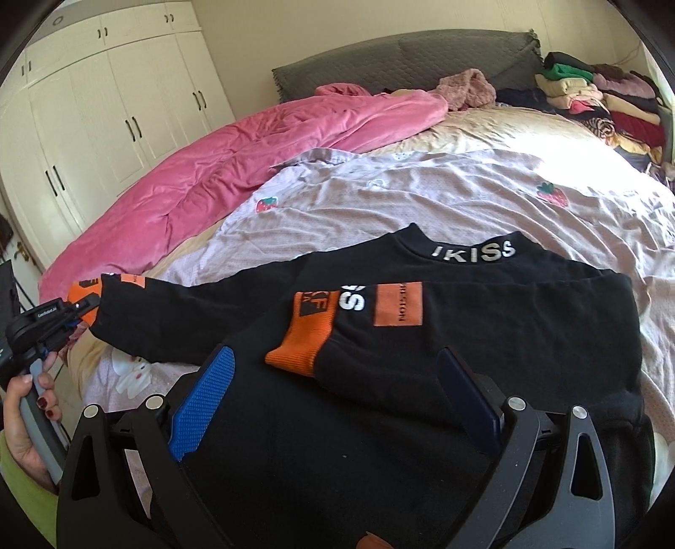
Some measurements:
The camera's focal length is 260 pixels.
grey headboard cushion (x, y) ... (401, 63)
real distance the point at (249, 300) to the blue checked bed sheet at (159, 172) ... not in view
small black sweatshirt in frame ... yes
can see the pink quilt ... yes
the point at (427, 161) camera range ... 47 centimeters
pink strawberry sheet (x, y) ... (422, 203)
